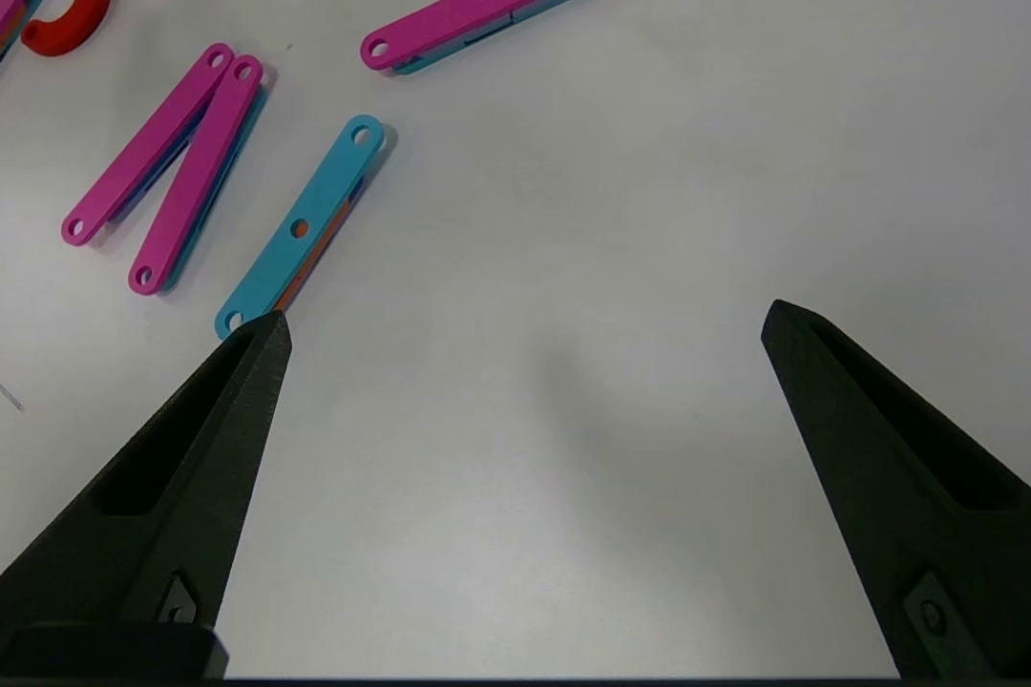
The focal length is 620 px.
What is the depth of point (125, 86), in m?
0.34
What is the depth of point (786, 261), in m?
0.23
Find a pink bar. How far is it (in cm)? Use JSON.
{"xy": [166, 125], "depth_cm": 31.2}
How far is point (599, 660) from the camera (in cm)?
21.2
